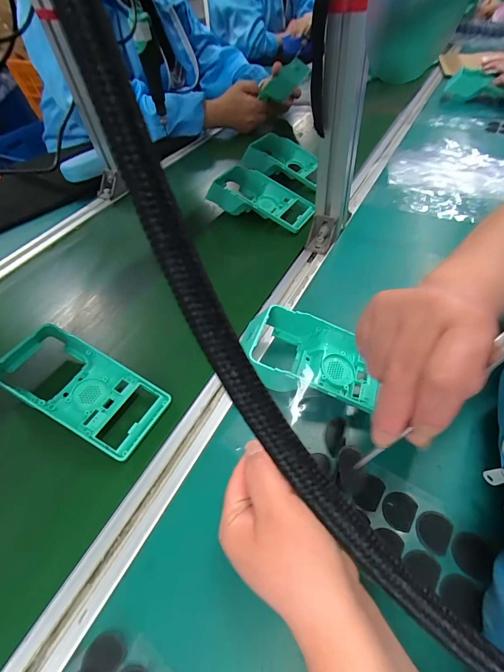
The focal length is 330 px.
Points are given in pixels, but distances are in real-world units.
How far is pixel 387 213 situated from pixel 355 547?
0.515 m

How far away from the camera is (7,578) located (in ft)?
0.923

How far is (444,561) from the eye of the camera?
0.240 meters

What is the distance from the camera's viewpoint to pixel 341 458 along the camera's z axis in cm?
21.4

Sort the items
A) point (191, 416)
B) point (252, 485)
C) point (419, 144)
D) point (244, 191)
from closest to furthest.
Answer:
point (252, 485)
point (191, 416)
point (244, 191)
point (419, 144)

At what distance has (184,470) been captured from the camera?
30.5 centimetres

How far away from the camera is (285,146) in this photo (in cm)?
69.4

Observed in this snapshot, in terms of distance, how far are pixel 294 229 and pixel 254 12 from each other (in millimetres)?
1355

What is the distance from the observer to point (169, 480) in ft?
0.985

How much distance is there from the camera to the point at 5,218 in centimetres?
66.7

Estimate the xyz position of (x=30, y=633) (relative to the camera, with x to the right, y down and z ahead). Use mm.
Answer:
(-164, 222, 241)

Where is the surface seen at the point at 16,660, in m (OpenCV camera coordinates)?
(-0.167, 0.231, 0.230)

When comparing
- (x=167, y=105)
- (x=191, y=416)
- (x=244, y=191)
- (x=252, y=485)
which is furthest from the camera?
(x=167, y=105)

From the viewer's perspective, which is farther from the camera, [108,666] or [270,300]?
[270,300]

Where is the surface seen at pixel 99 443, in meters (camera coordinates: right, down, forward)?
(-0.148, 0.106, 0.321)

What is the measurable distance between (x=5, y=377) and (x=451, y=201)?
2.327 feet

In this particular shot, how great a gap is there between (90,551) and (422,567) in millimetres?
268

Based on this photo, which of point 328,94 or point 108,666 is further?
point 328,94

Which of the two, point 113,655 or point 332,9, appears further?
point 332,9

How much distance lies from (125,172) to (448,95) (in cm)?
82.6

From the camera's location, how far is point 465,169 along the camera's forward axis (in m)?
0.612

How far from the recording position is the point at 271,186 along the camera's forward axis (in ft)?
1.956

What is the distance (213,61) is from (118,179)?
0.614 meters
